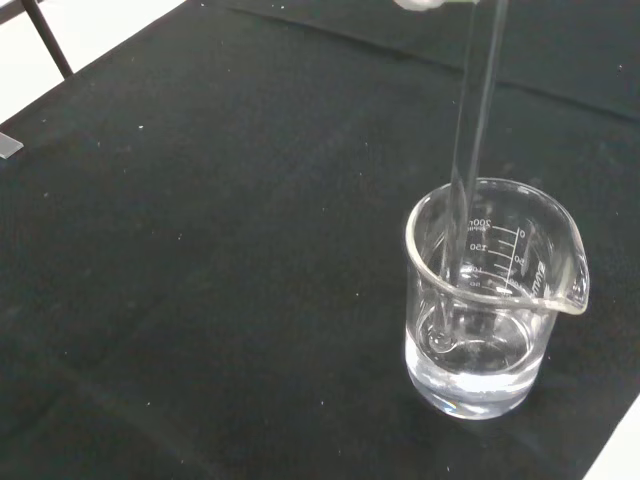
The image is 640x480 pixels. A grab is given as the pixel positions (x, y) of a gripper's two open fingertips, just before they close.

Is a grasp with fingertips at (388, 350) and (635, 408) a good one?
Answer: No

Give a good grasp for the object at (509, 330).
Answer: [[385, 256], [600, 297]]

